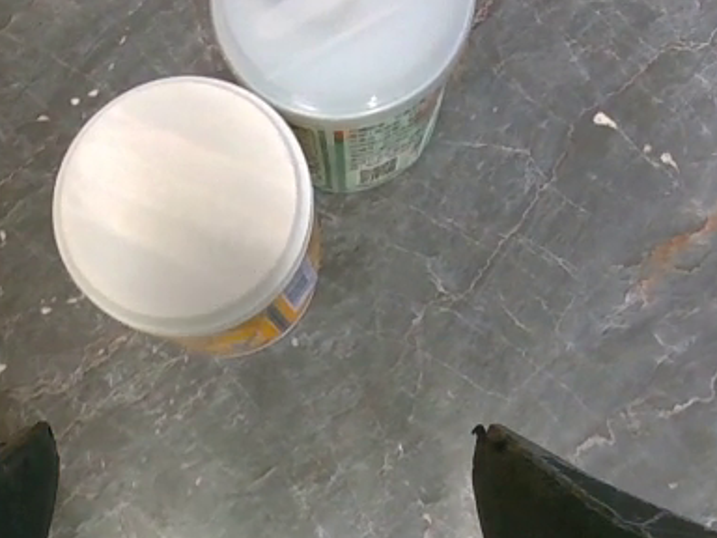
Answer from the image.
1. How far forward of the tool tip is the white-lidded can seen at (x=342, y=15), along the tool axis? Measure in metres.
0.105 metres.
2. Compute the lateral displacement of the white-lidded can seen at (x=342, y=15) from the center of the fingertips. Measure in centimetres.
Right 2.1 centimetres.
